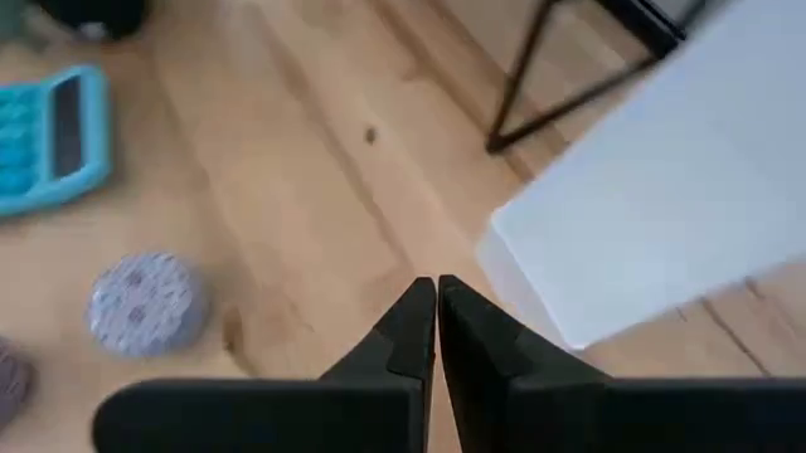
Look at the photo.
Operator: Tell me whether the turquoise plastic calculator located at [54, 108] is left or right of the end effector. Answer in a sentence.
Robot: In the photo, the turquoise plastic calculator located at [54, 108] is found to the left of the gripper.
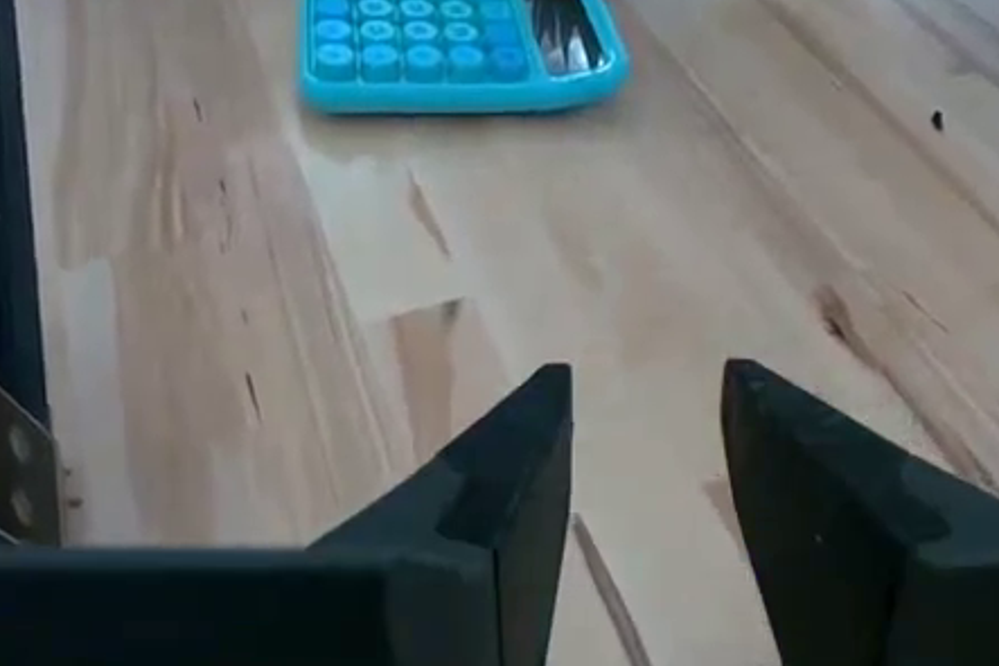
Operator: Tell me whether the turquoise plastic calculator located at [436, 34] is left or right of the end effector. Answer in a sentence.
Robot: In the photo, the turquoise plastic calculator located at [436, 34] is found to the left of the gripper.
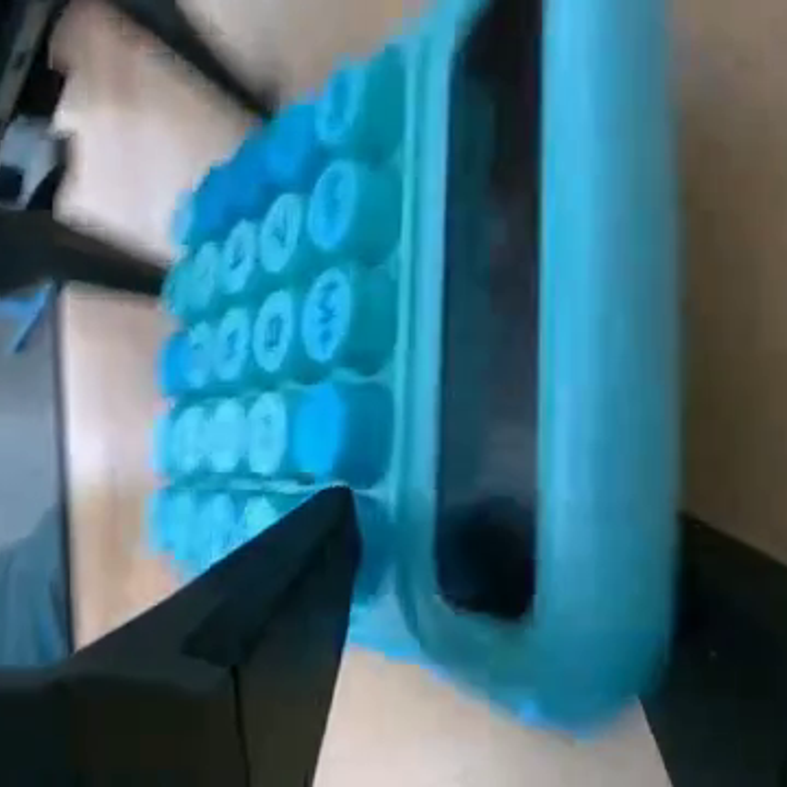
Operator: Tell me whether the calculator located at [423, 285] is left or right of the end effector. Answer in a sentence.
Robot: In the photo, the calculator located at [423, 285] is found to the left of the gripper.
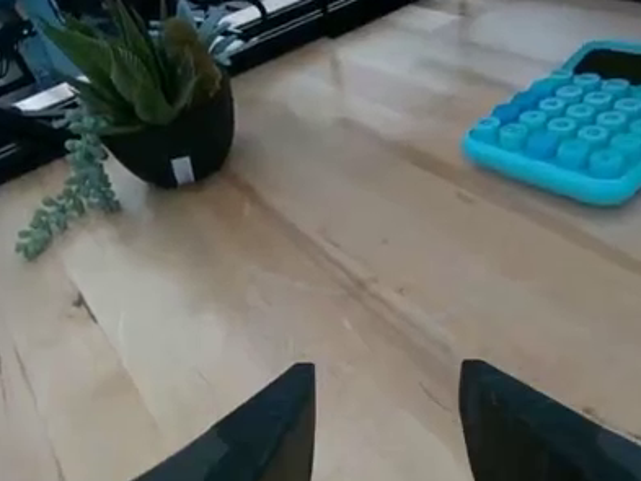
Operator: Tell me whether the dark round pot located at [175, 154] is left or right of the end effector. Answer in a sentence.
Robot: In the photo, the dark round pot located at [175, 154] is found to the left of the gripper.
